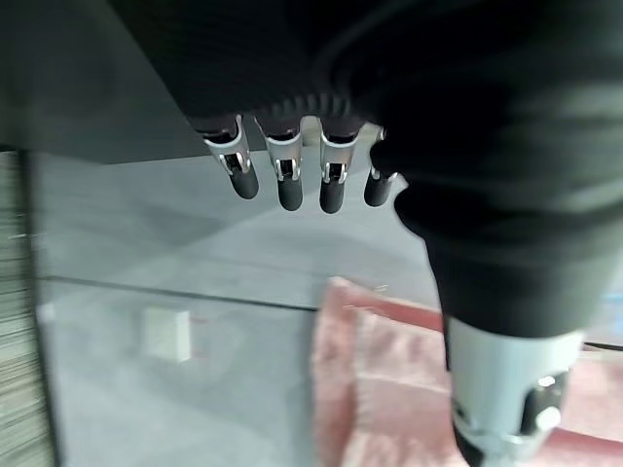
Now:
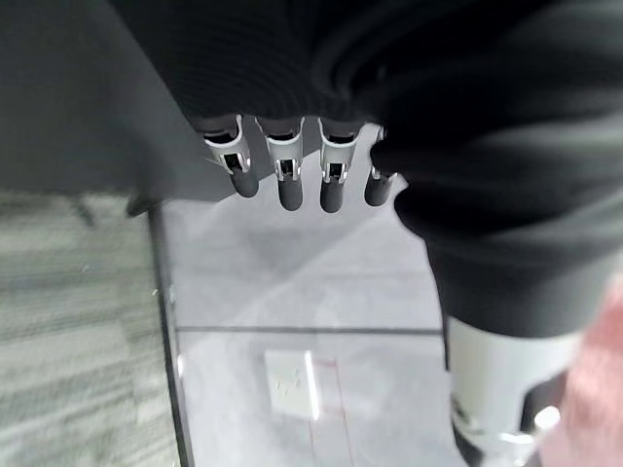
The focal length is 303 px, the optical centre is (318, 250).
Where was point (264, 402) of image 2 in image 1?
[136, 348]
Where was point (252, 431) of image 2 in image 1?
[122, 372]
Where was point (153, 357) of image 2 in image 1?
[15, 301]
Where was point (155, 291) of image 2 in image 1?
[21, 236]
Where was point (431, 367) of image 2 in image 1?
[269, 327]
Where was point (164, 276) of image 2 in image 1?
[34, 222]
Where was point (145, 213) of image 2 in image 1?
[16, 151]
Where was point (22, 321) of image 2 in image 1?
out of view
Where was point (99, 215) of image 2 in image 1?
out of view
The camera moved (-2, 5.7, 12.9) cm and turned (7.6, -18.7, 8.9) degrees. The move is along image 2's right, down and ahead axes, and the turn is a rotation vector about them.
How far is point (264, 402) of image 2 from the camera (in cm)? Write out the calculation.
Match in image 1: (136, 348)
Lens distortion: small
With the camera's turn undone = (136, 348) rotated by (-7.6, 18.7, -8.9) degrees = (264, 398)
Parallax in y = 398 - 402 = -4 px, too small to triangulate
Depth ~ 50.7 cm
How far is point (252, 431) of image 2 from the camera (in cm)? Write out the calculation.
Match in image 1: (122, 372)
Lens distortion: small
With the camera's turn undone = (122, 372) rotated by (-7.6, 18.7, -8.9) degrees = (255, 422)
Parallax in y = 422 - 431 = -9 px, too small to triangulate
Depth ~ 52.9 cm
